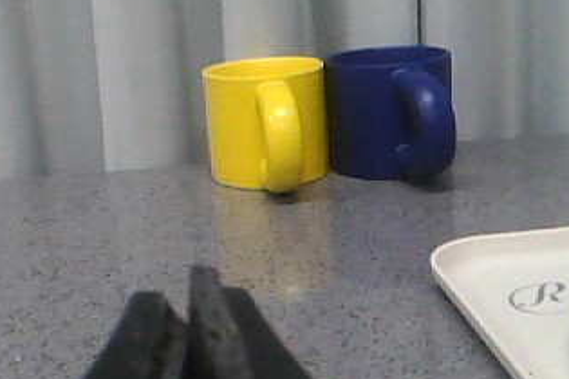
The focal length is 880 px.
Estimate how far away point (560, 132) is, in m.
0.71
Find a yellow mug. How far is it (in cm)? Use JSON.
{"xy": [264, 101], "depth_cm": 59.0}
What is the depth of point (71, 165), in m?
0.74
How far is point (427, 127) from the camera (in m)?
0.57
